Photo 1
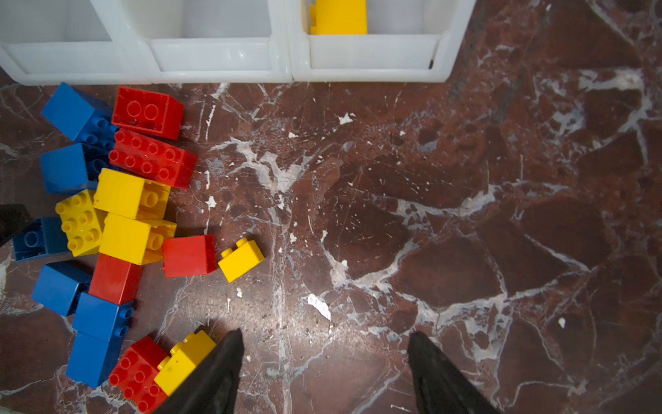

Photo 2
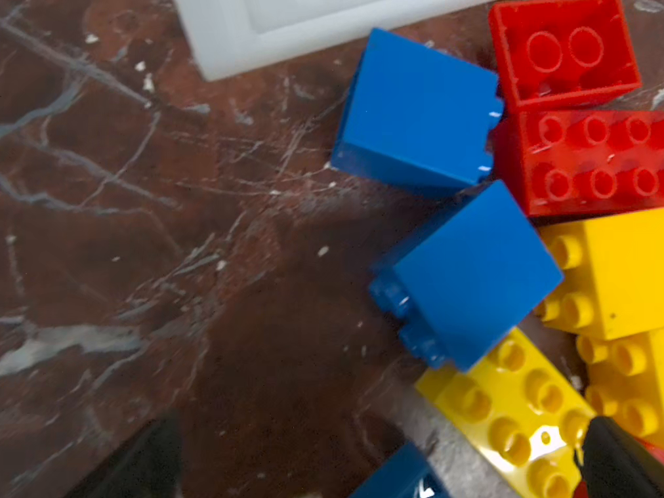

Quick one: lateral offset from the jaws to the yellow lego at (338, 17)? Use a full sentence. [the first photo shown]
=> The side offset from the fingertips to the yellow lego at (338, 17) works out to 14 millimetres to the right.
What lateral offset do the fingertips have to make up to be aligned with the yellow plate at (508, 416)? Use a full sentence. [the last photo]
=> Measured left/right from the fingertips, the yellow plate at (508, 416) sits 38 millimetres to the right.
